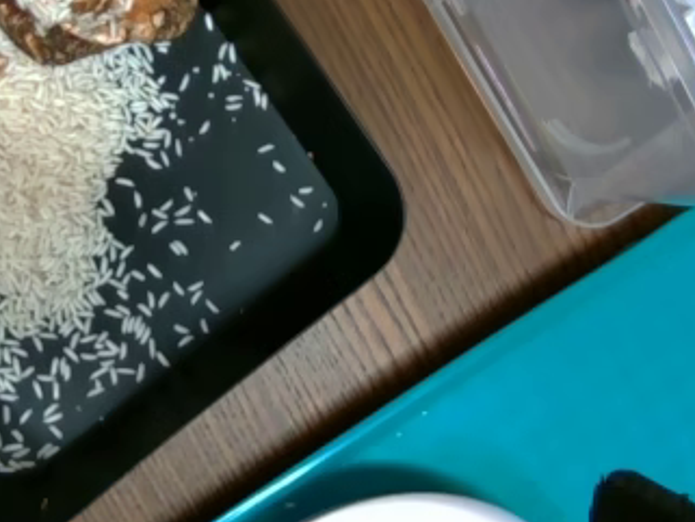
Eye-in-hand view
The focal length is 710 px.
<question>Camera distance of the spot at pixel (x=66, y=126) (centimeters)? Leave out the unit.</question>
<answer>24.2</answer>
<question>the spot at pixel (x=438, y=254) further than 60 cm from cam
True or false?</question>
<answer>False</answer>
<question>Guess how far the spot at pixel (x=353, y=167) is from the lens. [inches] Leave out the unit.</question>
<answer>10.2</answer>
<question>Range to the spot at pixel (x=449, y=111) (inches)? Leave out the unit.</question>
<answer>11.6</answer>
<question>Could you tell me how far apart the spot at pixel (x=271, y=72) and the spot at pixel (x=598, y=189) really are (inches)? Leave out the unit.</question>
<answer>5.6</answer>
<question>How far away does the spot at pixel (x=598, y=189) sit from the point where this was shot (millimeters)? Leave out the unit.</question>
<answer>300</answer>
